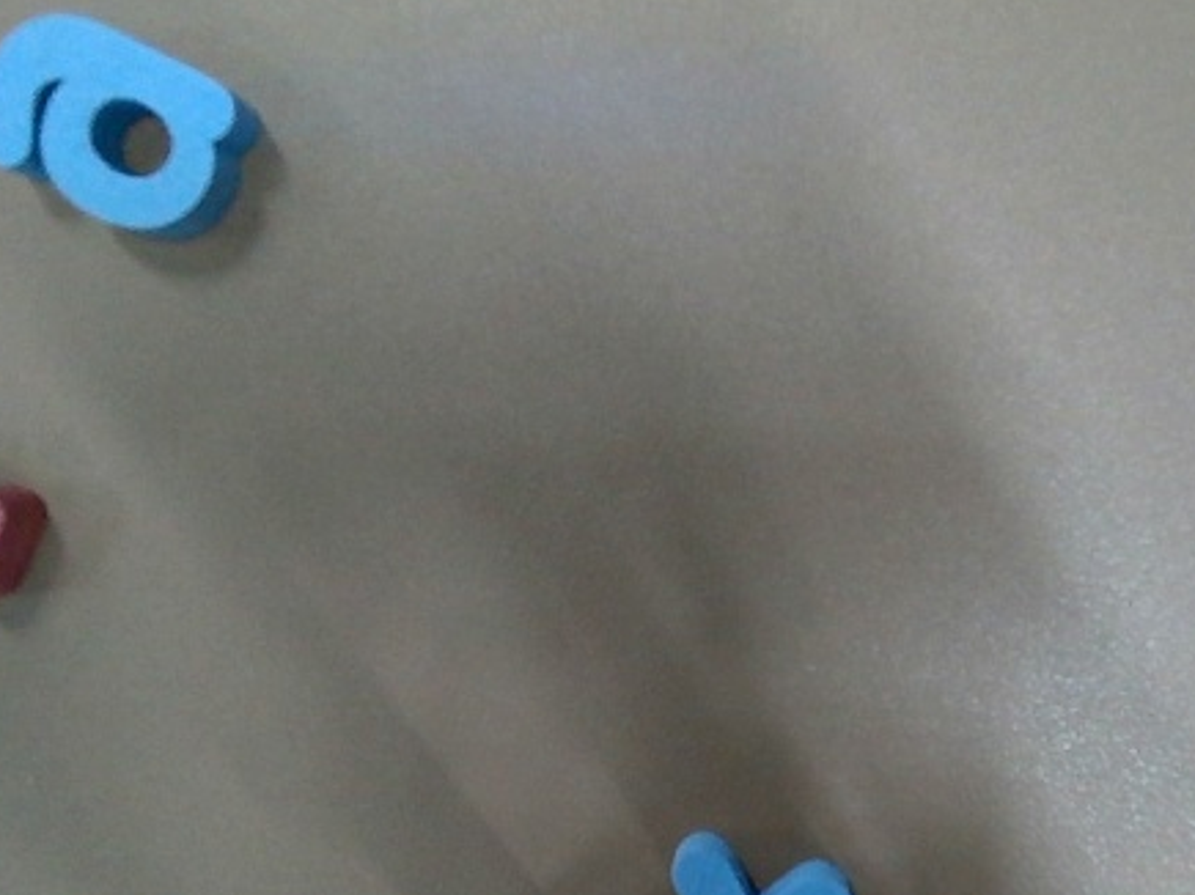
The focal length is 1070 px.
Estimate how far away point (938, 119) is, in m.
0.141
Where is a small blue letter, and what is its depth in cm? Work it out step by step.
Pixel: (70, 78)
Endpoints: (75, 203), (153, 46)
Apparent size = √((153 - 75)² + (203 - 46)²) = 175 px
Actual size ≈ 2.3 cm
Depth = focal length × actual size / apparent size = 1070 × 2.3 / 175 = 14.1 cm
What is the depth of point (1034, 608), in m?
0.146
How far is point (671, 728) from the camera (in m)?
0.151
